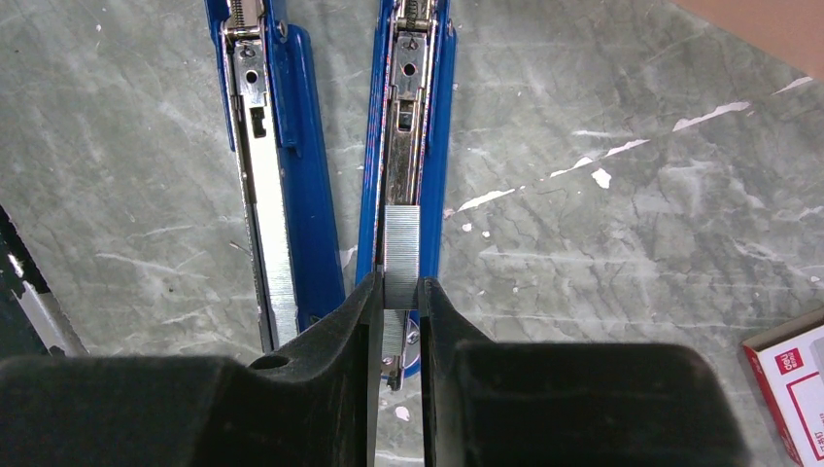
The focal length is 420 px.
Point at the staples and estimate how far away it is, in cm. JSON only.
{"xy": [401, 242], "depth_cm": 15.1}
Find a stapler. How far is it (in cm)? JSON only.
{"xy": [434, 146], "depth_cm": 16.7}
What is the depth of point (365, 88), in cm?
17.3
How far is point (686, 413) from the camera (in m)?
0.030
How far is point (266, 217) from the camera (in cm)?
15.8
